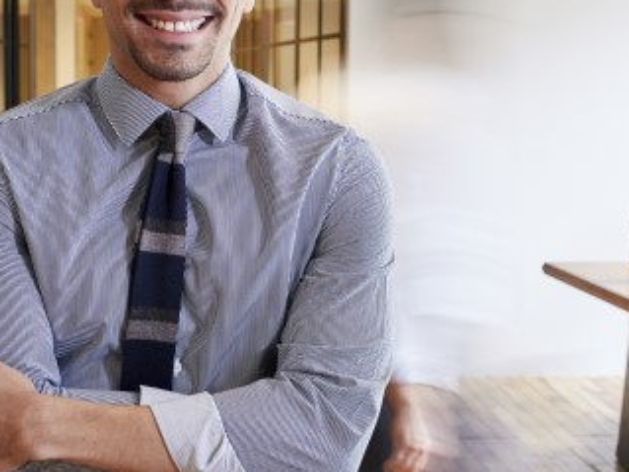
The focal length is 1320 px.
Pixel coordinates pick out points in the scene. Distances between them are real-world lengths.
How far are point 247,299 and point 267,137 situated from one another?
20 centimetres

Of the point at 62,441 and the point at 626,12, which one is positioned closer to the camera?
the point at 62,441

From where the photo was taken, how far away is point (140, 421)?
1.45 m

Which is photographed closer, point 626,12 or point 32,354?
point 32,354

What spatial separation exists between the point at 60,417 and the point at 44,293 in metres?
0.15

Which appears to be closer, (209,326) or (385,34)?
(209,326)

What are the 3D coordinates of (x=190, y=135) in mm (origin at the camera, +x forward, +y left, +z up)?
(1565, 145, 118)

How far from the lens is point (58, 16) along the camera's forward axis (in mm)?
20213

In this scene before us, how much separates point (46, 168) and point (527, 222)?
5.72 meters

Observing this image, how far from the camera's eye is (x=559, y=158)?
7040 millimetres

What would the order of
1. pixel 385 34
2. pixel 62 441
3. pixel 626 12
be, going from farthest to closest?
1. pixel 626 12
2. pixel 385 34
3. pixel 62 441

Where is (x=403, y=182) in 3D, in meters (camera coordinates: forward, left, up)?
(2.98, -0.20, 0.12)

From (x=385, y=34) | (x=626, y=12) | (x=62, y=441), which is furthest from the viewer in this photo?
(x=626, y=12)

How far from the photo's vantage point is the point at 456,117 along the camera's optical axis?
303 centimetres

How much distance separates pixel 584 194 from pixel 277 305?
226 inches

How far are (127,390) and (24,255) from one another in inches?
8.0

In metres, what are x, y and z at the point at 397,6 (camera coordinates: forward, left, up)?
(3.17, -0.20, 0.55)

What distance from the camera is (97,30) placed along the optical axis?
2685 centimetres

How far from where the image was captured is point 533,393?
6.73m

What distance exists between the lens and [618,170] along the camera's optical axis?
7075mm

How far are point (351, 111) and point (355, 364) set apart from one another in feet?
5.82

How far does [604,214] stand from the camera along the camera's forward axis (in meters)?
7.09

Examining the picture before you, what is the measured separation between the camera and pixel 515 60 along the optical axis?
695cm
